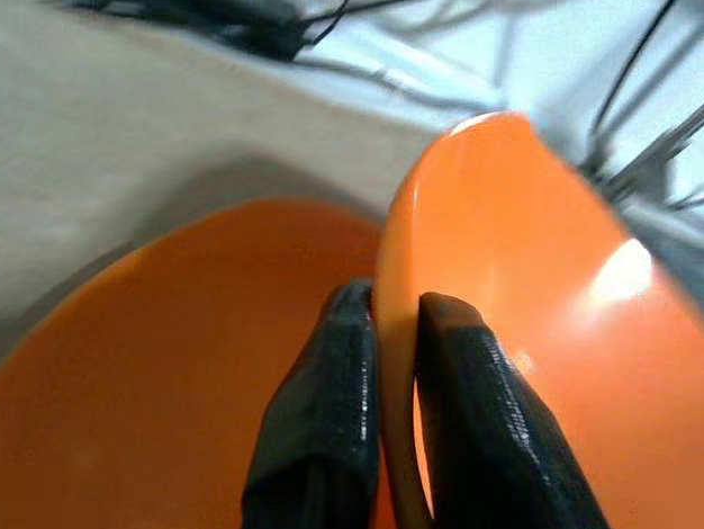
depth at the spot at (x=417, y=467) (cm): 6.9
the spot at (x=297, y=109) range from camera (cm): 31.0
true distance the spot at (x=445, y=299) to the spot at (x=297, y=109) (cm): 25.7
